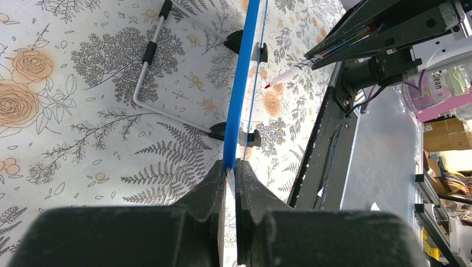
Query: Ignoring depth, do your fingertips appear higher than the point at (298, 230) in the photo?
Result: yes
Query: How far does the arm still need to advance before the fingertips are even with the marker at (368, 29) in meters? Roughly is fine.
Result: 0.15 m
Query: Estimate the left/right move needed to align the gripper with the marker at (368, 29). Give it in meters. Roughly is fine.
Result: 0.13 m right
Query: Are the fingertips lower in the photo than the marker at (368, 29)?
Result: yes
